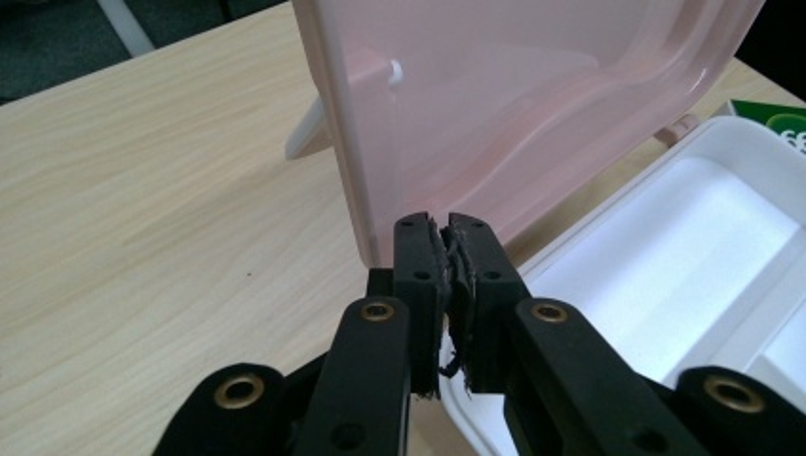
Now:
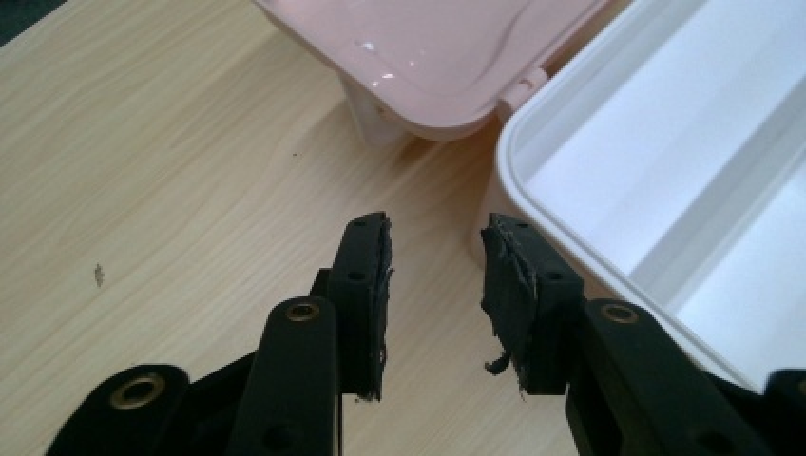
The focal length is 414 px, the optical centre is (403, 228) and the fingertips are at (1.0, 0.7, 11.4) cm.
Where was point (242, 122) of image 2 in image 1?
[203, 231]
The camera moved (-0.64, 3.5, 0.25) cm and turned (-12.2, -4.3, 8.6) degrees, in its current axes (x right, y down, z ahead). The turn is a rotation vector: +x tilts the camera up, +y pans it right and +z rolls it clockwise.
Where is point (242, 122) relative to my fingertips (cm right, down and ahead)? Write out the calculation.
Match in image 1: (203, 231)
Lens distortion: small
With the camera's turn undone = (203, 231) rotated by (12.2, 4.3, -8.6) degrees = (234, 171)
Disparity in y = 171 - 122 = 49 px
Pixels from centre = 171 - 228 = -57 px
Depth = (focal length * move down - pixels from centre * move ahead) / disparity = (414 * 3.5 - (-57) * 0.25) / 49 = (1449 - (-14.25)) / 49 = 1463.25 / 49 = 29.9 cm
Right of the camera = (x - centre x) * depth / focal length = (242 - 403) * 29.9 / 414 = -11.6 cm
Down from the camera = (y - centre y) * depth / focal length = (122 - 228) * 29.9 / 414 = -7.7 cm
From the fingertips = (right, down, depth) - fingertips = (-11.6, -7.7, 29.9) - (1.0, 0.7, 11.4) = (-12.6, -8.4, 18.5) cm
Between the fingers? no
